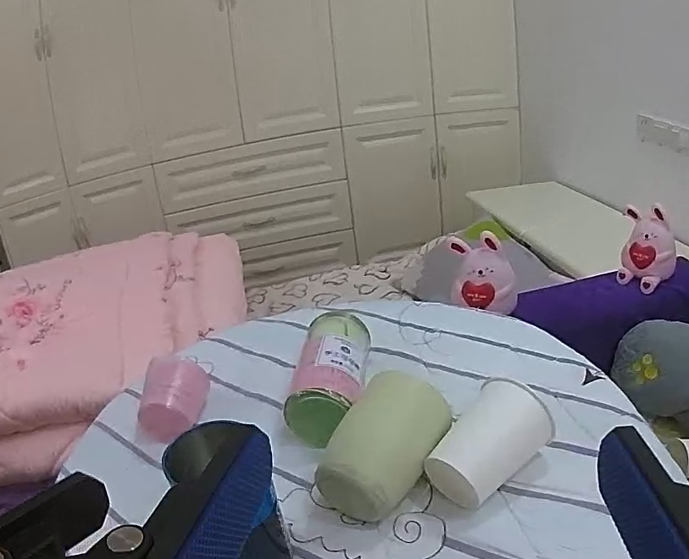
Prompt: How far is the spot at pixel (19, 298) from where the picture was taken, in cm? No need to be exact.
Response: Roughly 130 centimeters from the viewpoint.

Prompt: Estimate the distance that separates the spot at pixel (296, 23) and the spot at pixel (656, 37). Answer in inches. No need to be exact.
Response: About 52 inches apart.

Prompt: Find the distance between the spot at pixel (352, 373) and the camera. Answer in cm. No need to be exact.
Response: Depth: 46 centimeters.

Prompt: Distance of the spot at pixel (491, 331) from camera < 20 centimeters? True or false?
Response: false

